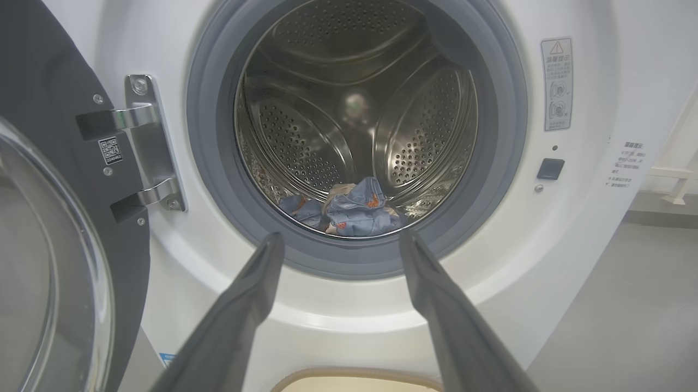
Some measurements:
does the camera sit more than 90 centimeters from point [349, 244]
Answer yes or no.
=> no
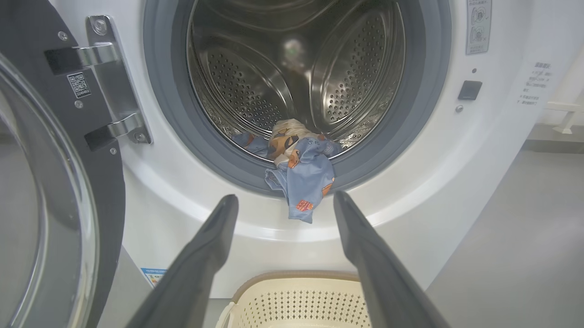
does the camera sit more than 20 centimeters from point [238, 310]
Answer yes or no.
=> yes
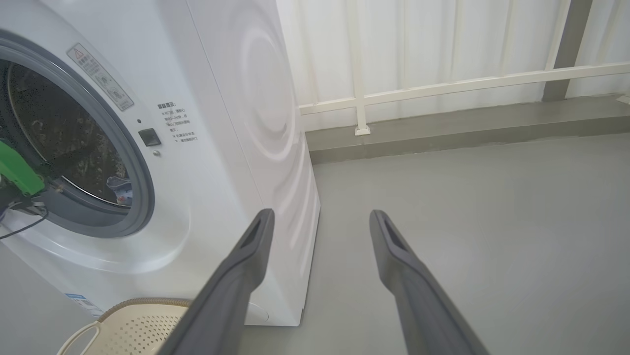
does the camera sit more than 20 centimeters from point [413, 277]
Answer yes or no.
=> no
